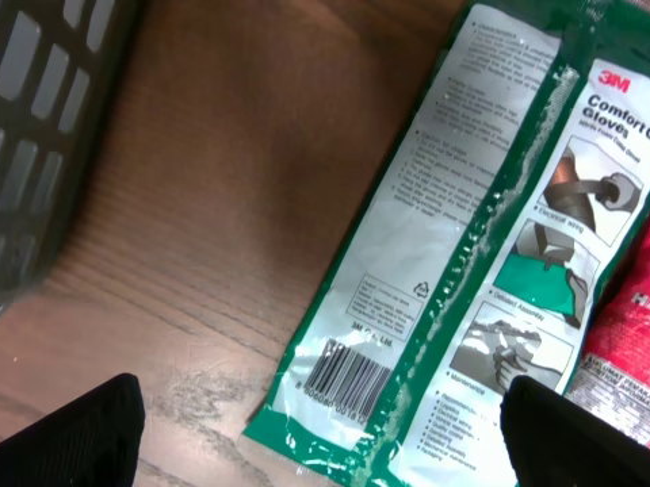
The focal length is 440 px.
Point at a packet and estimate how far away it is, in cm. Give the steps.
Location: (565, 99)
Endpoints: (376, 184), (595, 297)
Size in pixels = sqrt((595 - 376)^2 + (297 - 184)^2) = 246 px
Physical size: about 12.5 cm
Distance = focal length * physical size / size in pixels = 440 * 12.5 / 246 = 22.4 cm
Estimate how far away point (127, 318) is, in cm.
23.2
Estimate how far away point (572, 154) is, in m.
0.219
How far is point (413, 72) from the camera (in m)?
0.240
